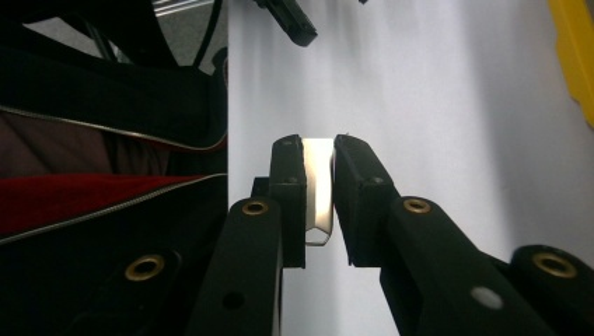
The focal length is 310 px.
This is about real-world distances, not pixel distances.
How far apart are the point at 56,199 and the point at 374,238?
10.27 inches

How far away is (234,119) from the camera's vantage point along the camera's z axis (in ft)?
1.08

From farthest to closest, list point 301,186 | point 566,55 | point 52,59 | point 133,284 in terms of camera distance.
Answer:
point 52,59 → point 566,55 → point 301,186 → point 133,284

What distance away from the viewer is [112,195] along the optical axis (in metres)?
0.26

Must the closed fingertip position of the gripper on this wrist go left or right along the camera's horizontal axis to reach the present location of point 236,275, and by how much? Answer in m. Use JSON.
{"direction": "left", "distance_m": 0.019}

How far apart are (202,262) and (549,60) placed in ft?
1.10

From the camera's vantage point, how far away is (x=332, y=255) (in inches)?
10.68

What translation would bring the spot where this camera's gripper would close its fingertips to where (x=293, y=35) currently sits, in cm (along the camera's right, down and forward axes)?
(-1.1, -10.9, 12.4)

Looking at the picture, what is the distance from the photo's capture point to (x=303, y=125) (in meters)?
0.31

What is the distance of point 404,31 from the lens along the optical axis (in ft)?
1.01

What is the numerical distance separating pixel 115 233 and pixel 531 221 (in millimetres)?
345

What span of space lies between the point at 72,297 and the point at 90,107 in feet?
0.54

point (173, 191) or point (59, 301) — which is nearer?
point (59, 301)

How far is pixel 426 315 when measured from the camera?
0.173 feet

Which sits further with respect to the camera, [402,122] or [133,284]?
[402,122]

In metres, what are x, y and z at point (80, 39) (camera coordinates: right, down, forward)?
(-1.009, -0.598, 1.412)

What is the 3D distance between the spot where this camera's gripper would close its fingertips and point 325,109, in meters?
0.21

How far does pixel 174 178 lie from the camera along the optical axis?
0.30 meters

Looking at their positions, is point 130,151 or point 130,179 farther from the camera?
point 130,151

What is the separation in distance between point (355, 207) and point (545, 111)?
271 millimetres

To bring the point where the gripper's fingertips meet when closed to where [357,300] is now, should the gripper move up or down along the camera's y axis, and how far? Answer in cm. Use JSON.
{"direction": "down", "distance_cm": 10.6}

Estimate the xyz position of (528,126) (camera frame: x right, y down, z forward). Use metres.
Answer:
(0.198, -0.035, 0.258)

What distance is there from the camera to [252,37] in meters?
0.35

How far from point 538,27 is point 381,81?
146 millimetres

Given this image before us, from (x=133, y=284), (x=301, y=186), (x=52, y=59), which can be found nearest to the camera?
(x=133, y=284)

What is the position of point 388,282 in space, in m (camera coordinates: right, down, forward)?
(0.023, 0.029, 0.076)

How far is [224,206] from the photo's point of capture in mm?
318
